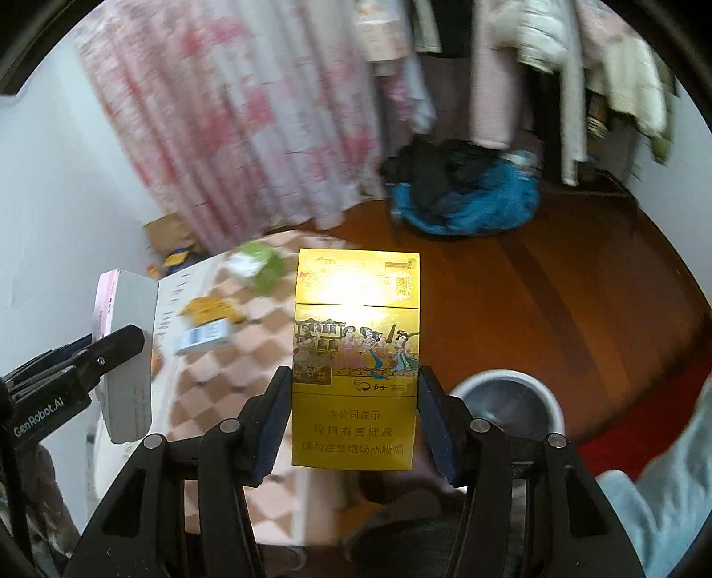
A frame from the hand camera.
Query: 2.9 inches: is the yellow cigarette pack seen at (356, 356) wider than that? Return a boolean.
Result: False
Query: Of the white round bin seen at (512, 400) and the yellow cigarette pack seen at (356, 356), which lies nearer to the camera?
Result: the yellow cigarette pack
Query: Distance between the white round bin seen at (512, 400) and the yellow cigarette pack seen at (356, 356) please
Result: It comes to 21.9 inches.
